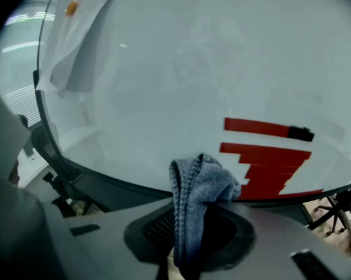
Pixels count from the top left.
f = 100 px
Prompt: distance camera the point at (240, 217)
(in inches)
Response: Approximately 1.9 inches.

Prompt: Estimate the camera's range to the point at (148, 224). (in inches)
Response: Approximately 2.0 inches.

Prompt: how far away is the point at (178, 180) from the camera in this shot
(in inches)
Response: Approximately 3.3 inches.

Prompt: Depth to the point at (104, 93), please. (in inches)
Response: Approximately 3.5 inches.

Prompt: Give me the depth of the point at (145, 214). (in inches)
Response: Approximately 2.5 inches.

Prompt: In three-dimensional space, how far apart are the point at (148, 224) and the point at (216, 207) in inches?
Response: Approximately 2.3 inches.

Prompt: Estimate the camera's range to the point at (216, 207). (in inches)
Response: Approximately 2.7 inches.

Prompt: Is the point at (145, 213) more distant from the camera than 2 inches? (yes/no)
Response: Yes.

